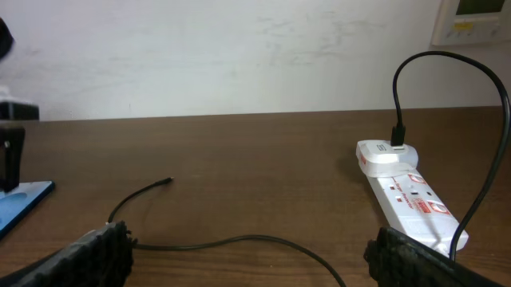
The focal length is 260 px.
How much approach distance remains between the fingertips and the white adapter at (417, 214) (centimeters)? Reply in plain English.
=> The forward offset of the white adapter at (417, 214) from the gripper's fingertips along the gripper's pointing direction is 15.7 cm.
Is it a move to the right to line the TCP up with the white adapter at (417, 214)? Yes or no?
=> yes
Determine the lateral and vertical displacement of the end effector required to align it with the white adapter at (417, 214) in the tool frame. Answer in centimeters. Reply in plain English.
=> To line the gripper up with the white adapter at (417, 214) in its own frame, it should move 18.3 cm right and 12.2 cm down.
